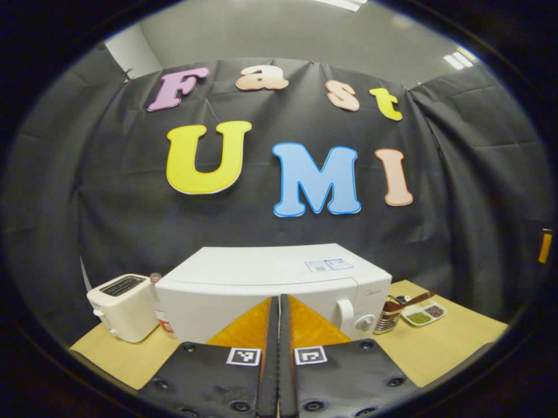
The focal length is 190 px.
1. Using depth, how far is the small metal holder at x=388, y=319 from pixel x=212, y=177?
76 centimeters
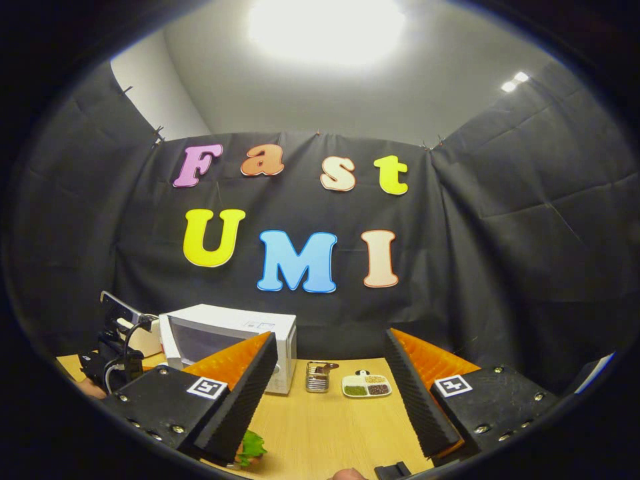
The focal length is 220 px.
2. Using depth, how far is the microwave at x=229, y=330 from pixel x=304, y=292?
42 centimeters
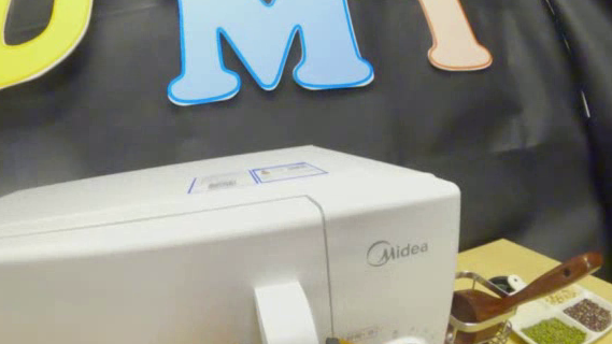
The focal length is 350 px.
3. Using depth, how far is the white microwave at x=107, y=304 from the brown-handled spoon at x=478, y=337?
31 centimeters
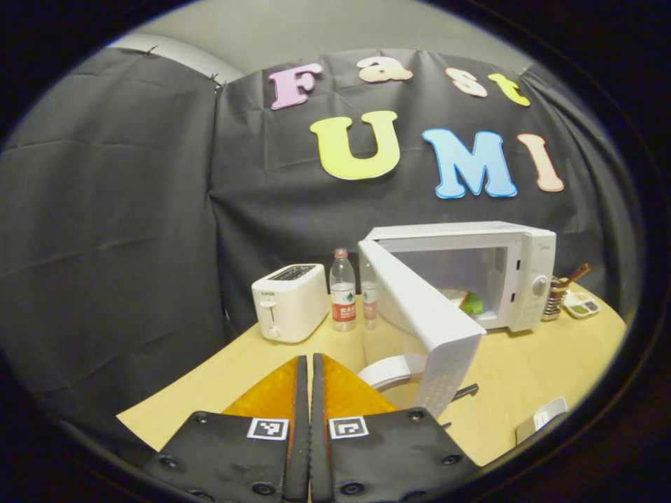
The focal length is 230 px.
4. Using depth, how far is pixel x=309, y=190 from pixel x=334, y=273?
40 centimeters
